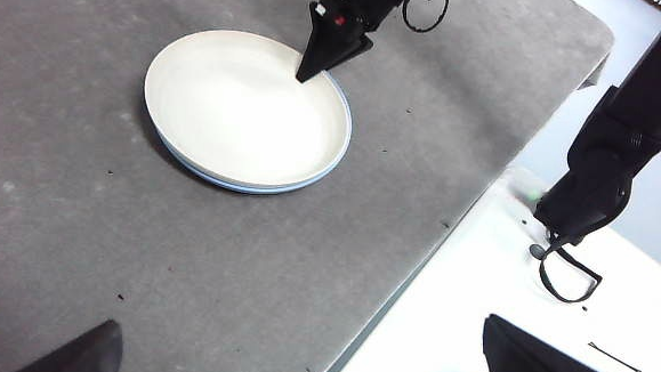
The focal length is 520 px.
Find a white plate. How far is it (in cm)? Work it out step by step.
Pixel: (238, 103)
Endpoints: (146, 73), (345, 152)
Size in the image = √((345 − 146)² + (152 − 73)²) = 214 px
Real size ≈ 20.7 cm
Depth = focal length × real size / size in the image = 520 × 20.7 / 214 = 50.3 cm
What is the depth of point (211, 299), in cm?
42.0
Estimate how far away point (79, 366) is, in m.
0.102
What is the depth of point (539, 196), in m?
0.589
